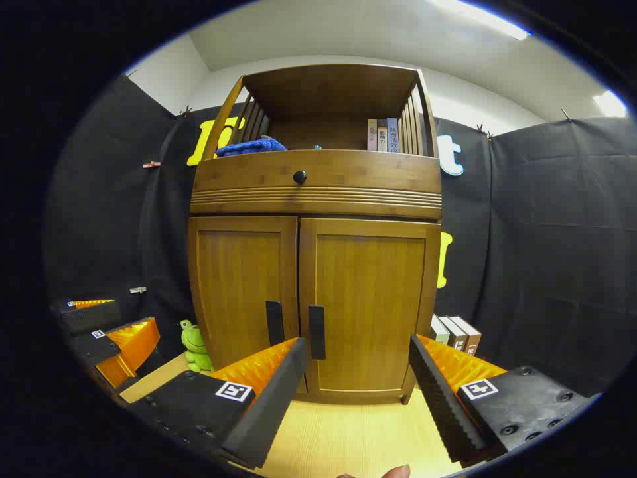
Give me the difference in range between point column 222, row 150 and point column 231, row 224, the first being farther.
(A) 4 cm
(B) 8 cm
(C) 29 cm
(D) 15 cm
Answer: B
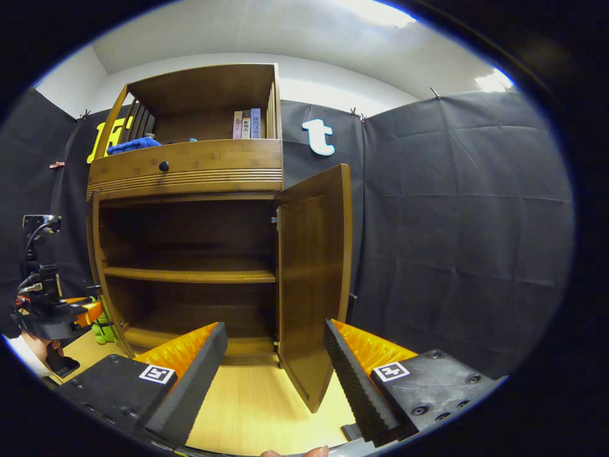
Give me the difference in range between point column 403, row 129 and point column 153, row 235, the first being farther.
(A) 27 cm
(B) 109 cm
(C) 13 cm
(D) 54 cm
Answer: A
